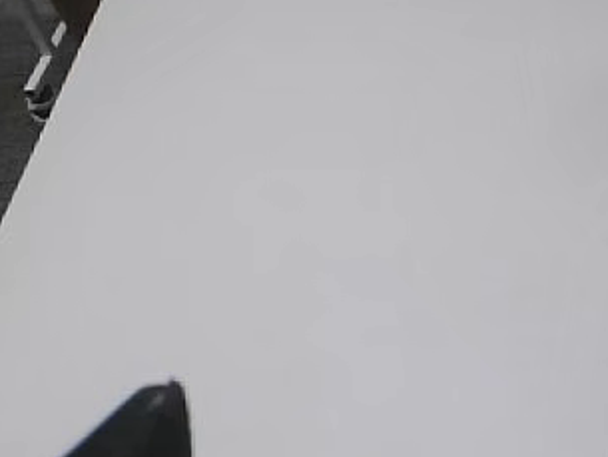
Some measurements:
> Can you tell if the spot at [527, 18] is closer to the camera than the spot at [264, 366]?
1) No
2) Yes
1
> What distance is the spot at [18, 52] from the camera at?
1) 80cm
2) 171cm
2
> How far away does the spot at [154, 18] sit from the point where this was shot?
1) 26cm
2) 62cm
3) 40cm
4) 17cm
2
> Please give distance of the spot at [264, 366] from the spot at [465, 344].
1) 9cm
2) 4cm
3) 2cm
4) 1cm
1
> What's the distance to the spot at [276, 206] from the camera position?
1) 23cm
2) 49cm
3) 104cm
2
